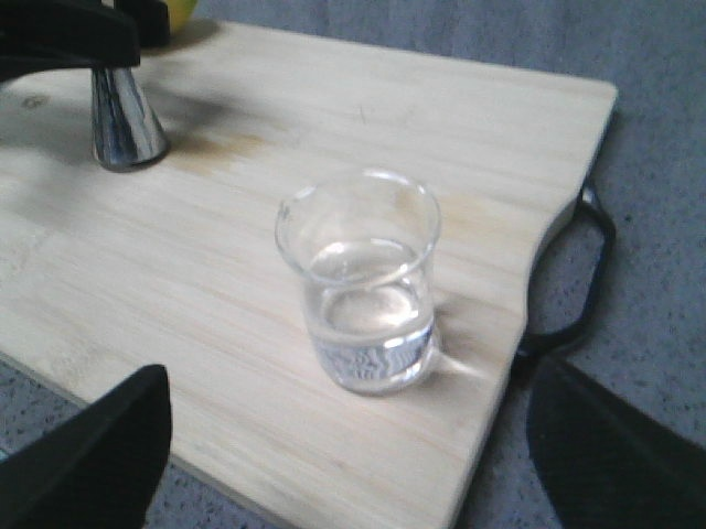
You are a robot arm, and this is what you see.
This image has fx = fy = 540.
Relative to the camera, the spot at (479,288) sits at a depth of 0.212 m.
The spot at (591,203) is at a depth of 0.249 m.
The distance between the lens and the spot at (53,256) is 0.247 m.
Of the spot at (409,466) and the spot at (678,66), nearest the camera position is the spot at (409,466).
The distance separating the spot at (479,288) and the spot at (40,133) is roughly 0.271 m.
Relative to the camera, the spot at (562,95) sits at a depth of 0.303 m.
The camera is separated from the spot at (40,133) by 0.320 m.
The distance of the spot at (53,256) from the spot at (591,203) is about 0.246 m.
